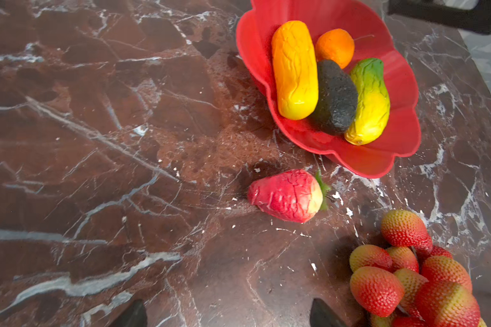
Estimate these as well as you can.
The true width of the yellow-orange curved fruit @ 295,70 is 4.7 centimetres.
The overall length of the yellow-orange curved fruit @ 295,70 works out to 11.4 centimetres.
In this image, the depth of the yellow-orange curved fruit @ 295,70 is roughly 23.7 centimetres.
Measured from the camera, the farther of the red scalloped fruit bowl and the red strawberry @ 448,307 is the red scalloped fruit bowl.
